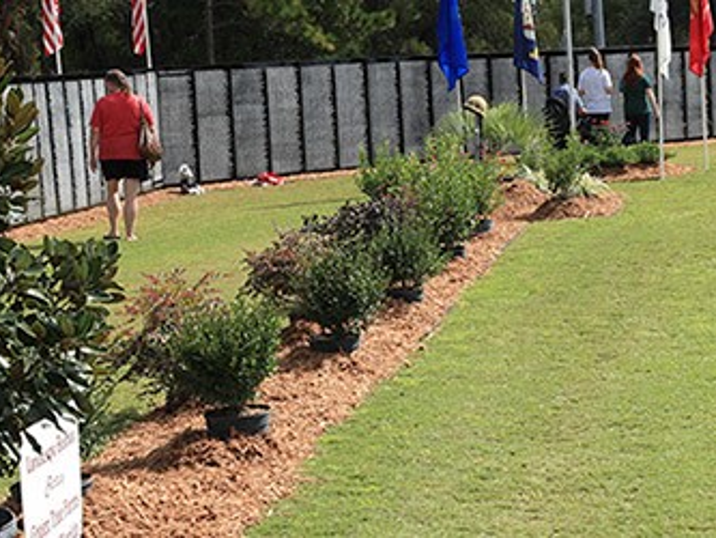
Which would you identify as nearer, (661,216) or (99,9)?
(661,216)

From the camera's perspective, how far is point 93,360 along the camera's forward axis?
22.2 feet

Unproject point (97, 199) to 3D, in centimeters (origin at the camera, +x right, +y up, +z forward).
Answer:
(-369, 99, 2588)

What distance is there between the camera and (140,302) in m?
9.69

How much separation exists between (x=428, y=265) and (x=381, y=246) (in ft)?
1.96

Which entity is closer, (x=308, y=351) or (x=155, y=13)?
(x=308, y=351)

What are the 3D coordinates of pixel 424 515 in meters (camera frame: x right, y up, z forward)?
(0.28, -1.05, 7.73)

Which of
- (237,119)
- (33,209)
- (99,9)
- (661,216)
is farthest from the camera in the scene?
(99,9)

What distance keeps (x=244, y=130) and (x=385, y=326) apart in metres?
17.2

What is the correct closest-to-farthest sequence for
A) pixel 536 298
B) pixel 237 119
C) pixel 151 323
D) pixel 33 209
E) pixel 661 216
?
pixel 151 323 → pixel 536 298 → pixel 661 216 → pixel 33 209 → pixel 237 119

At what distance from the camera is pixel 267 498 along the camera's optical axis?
26.8 ft

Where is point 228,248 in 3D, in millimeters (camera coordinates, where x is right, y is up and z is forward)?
(-1314, 208, 18556)

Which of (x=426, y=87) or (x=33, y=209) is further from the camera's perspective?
(x=426, y=87)

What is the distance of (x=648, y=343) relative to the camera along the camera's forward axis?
11.5 metres

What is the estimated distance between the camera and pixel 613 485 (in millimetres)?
8060

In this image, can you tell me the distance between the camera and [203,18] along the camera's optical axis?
49.6 m

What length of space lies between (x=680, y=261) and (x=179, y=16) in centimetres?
3589

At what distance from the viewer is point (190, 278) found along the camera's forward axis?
1595 cm

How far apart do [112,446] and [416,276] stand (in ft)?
13.3

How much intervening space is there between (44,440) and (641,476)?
3028 millimetres

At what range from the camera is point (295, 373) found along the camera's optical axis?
10593mm

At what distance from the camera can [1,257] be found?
638 centimetres

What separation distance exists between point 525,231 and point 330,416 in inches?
336
